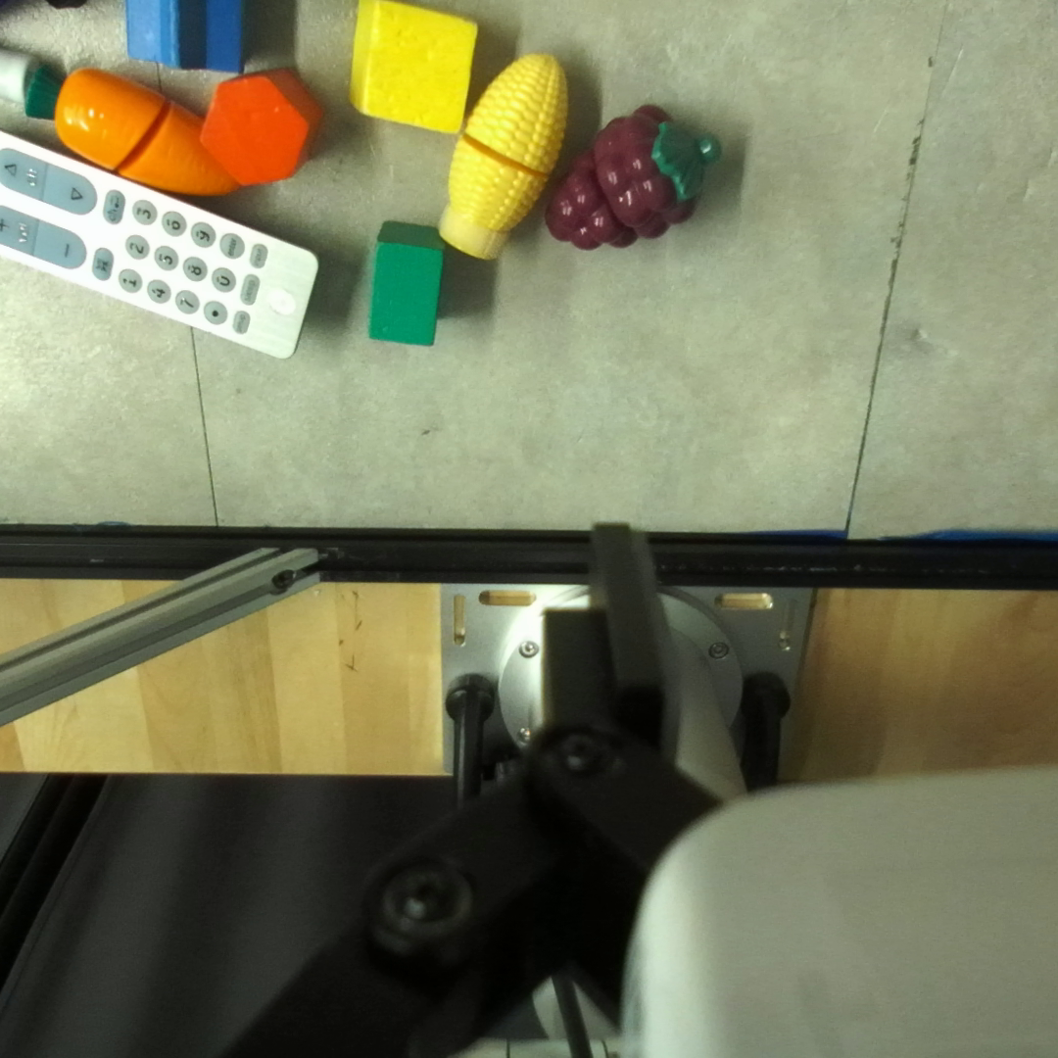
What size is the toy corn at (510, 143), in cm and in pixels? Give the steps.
Actual span ≈ 7.8 cm
Endpoints: (461, 249), (551, 56)
Span in pixels = √((551 − 461)² + (249 − 56)²) = 213 px
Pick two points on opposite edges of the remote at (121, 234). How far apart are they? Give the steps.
Actual span ≈ 4.7 cm
Endpoints: (100, 291), (141, 185)
Span in pixels = √((141 − 100)² + (291 − 185)²) = 114 px
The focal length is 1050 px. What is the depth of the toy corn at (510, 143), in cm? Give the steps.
Distance = focal length × actual span / span in pixels = 1050 × 7.8 / 213 = 38.5 cm
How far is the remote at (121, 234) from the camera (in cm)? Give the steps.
Distance = focal length × actual span / span in pixels = 1050 × 4.7 / 114 = 43.3 cm
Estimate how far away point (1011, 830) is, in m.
0.08
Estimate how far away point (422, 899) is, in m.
0.10
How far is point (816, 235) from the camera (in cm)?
44.3
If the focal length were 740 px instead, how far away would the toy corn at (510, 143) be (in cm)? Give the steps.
Distance = focal length × actual span / span in pixels = 740 × 7.8 / 213 = 27.1 cm
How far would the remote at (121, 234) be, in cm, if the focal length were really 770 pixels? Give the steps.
Distance = focal length × actual span / span in pixels = 770 × 4.7 / 114 = 31.7 cm
